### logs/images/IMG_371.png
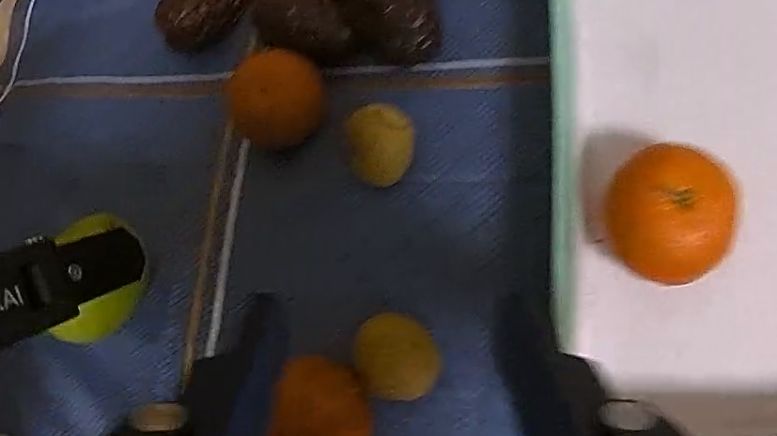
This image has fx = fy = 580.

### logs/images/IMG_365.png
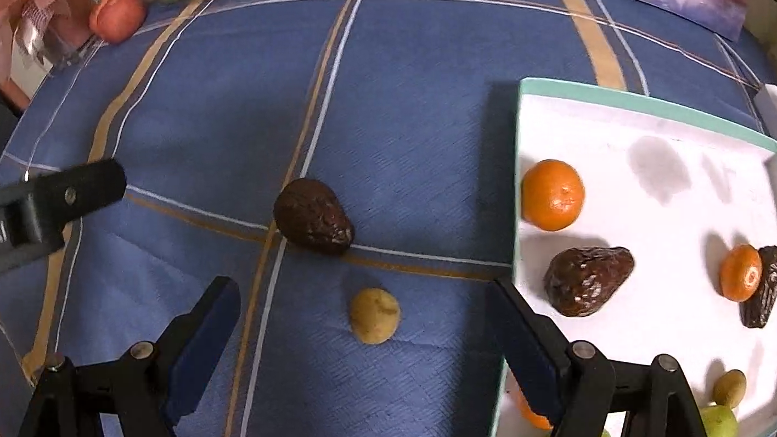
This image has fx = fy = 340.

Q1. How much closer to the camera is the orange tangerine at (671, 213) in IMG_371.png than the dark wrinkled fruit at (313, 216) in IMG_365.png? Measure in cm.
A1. 3.3 centimetres

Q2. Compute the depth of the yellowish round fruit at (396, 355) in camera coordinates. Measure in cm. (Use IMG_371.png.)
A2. 15.4 centimetres

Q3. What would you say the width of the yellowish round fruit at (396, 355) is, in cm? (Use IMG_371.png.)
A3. 2.3 centimetres

